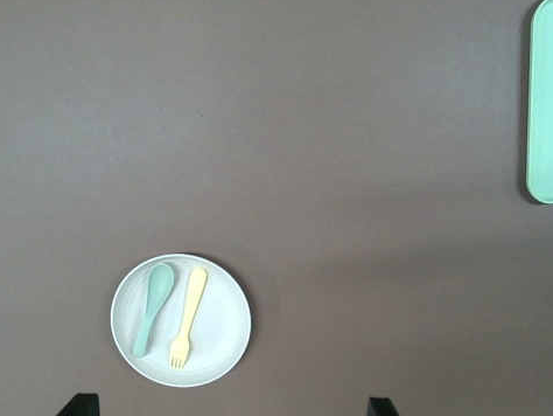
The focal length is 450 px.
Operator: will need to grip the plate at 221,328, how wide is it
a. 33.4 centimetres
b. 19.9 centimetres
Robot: b. 19.9 centimetres
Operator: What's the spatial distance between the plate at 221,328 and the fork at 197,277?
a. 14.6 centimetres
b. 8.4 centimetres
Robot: b. 8.4 centimetres
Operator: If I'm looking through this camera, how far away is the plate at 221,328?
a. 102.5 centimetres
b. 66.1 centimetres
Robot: b. 66.1 centimetres
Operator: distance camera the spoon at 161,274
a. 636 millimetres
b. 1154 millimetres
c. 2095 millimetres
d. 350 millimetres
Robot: a. 636 millimetres
